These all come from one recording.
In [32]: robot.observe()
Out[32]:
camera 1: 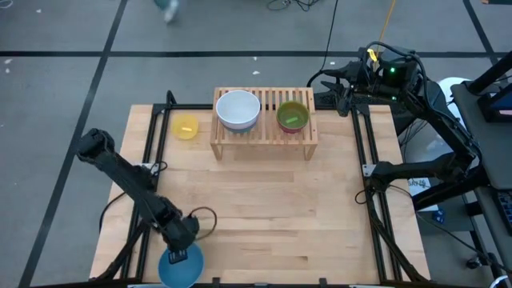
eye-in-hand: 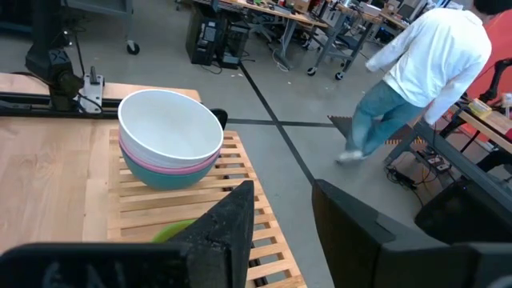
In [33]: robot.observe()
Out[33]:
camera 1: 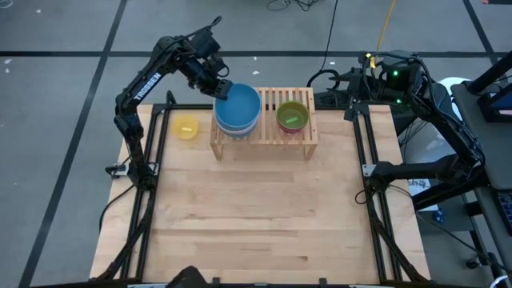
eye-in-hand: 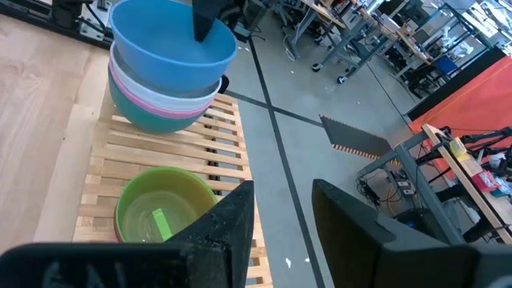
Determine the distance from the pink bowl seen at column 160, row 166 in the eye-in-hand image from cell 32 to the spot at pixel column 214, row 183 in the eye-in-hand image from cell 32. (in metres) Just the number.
0.14
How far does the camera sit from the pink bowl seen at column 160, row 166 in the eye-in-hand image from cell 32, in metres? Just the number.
0.34
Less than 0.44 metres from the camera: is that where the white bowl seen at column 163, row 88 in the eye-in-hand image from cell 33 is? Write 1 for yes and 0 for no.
1
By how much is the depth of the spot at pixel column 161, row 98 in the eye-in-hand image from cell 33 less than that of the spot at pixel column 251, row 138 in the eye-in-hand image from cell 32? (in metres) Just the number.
2.00
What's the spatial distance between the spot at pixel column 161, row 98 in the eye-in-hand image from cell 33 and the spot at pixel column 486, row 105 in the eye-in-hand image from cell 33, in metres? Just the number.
4.94
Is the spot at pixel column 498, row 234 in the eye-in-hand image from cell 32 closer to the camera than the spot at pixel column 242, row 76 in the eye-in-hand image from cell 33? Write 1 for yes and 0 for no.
1
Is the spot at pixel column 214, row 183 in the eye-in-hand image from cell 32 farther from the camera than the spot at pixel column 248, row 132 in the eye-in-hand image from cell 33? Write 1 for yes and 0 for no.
0
